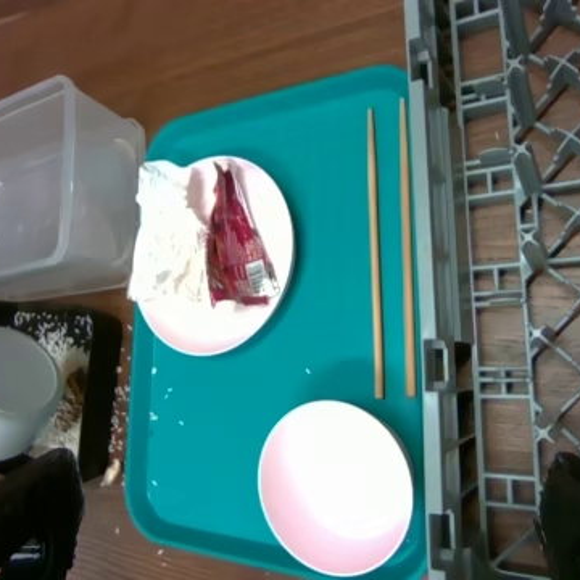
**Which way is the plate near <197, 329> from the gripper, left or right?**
Left.

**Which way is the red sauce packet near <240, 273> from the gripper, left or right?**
Left.

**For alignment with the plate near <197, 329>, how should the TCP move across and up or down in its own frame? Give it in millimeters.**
108 mm to the left, 169 mm down.

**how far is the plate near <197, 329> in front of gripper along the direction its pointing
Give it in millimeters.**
360 mm.

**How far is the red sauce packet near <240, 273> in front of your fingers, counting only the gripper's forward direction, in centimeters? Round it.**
35 cm.

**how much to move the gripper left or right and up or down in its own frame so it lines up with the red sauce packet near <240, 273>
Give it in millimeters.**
63 mm to the left, 109 mm down.

